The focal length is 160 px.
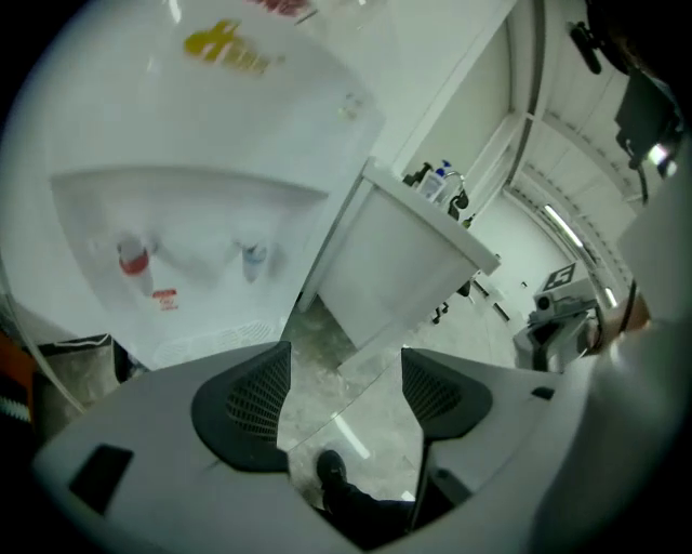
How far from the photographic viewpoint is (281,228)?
0.628 feet

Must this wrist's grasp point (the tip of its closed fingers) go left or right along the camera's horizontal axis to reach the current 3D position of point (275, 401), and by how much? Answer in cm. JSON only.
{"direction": "left", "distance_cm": 4.6}

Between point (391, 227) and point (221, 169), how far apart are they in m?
0.472

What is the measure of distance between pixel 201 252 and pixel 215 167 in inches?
4.33

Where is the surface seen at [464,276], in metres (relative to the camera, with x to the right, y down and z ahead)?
(0.303, 0.011, 0.365)

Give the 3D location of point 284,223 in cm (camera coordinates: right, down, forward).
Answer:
(-7.4, -5.9, 18.7)

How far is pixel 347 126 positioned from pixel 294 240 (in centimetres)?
14.2

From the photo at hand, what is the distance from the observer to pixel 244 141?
84mm

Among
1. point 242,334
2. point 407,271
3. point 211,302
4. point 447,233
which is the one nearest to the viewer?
point 211,302

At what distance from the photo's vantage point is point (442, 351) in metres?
1.230

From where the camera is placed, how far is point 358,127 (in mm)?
120

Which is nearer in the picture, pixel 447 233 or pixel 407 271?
pixel 447 233

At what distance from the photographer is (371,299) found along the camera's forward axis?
594 mm

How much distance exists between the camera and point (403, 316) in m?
0.503

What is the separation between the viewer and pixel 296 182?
13.3 cm

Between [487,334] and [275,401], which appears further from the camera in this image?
[487,334]

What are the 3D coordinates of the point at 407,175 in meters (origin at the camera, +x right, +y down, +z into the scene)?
(0.222, -0.352, 0.524)

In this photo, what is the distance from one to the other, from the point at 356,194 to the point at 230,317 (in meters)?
0.537

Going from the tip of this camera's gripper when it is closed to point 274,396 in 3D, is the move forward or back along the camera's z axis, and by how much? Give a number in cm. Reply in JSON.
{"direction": "back", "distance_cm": 4.0}

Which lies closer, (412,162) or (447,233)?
(447,233)

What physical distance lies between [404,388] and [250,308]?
0.285 meters

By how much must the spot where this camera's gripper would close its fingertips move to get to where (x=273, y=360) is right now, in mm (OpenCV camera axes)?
(-44, -10, -40)

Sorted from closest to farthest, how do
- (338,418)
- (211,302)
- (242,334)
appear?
(211,302), (242,334), (338,418)

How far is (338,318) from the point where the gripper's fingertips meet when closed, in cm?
66.0

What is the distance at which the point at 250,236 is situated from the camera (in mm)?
175

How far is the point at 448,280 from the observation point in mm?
396

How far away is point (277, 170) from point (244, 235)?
0.091 m
